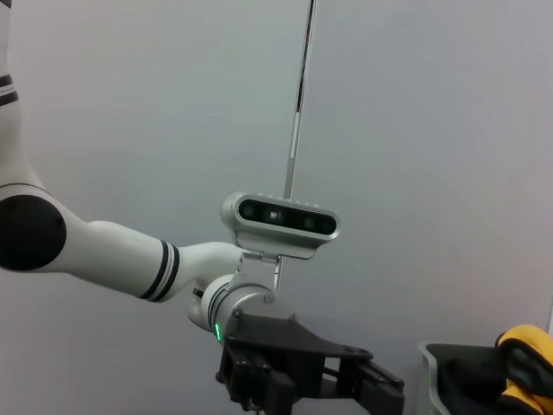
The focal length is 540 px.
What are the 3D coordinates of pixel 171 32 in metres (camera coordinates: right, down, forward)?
(-0.134, -0.222, 0.697)

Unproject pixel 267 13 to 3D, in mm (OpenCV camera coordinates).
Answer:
(-11, -250, 702)

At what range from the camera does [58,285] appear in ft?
2.331

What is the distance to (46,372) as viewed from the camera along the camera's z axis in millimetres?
719

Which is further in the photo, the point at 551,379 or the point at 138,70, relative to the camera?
the point at 138,70

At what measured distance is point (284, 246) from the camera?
17.30 inches

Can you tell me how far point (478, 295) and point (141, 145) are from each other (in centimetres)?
50.7

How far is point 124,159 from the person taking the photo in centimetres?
70.2

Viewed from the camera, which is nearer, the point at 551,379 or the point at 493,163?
the point at 551,379

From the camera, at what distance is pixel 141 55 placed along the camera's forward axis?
0.696 meters

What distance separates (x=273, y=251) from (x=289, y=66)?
348mm

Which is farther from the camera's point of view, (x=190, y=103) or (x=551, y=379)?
(x=190, y=103)

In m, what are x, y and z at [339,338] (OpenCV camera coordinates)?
(0.088, 0.181, 0.755)

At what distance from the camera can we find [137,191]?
2.317 ft

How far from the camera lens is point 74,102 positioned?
0.694m

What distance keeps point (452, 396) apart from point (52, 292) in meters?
0.498

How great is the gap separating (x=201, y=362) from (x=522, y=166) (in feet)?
1.714

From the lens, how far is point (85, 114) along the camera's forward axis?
696 millimetres

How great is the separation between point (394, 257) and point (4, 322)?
1.705 feet

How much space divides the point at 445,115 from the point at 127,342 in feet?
1.722

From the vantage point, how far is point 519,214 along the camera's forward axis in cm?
77.0
